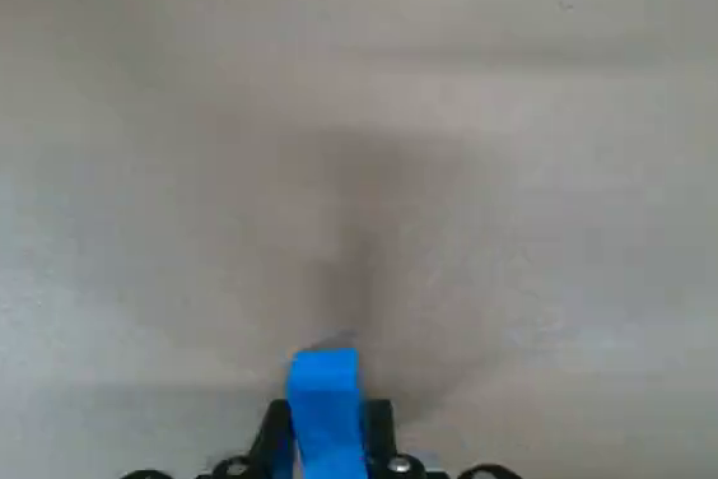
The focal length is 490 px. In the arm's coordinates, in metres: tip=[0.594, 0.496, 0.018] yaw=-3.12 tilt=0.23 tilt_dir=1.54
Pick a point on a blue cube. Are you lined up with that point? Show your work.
Blue cube: at (322, 401)
Where the gripper would land: (333, 420)
Offset right in the image: about -0.002 m
Offset up in the image: about 0.019 m
Image right, in the arm's axes = (cos(yaw), sin(yaw)) = (cos(-3.12), sin(-3.12)) = (-1.000, -0.022)
Image up, in the arm's axes = (-sin(yaw), cos(yaw)) = (0.022, -1.000)
Move = offset right * image right + offset up * image up = -0.002 * (-1.000, -0.022) + 0.019 * (0.022, -1.000) = (0.002, -0.019) m
Target = tip + move = (0.594, 0.496) + (0.002, -0.019) = (0.596, 0.477) m
Distance to move = sqrt(0.002^2 + (-0.019)^2) = 0.019 m
Lined up (within 0.02 m)? 0.019 < 0.02, so yes
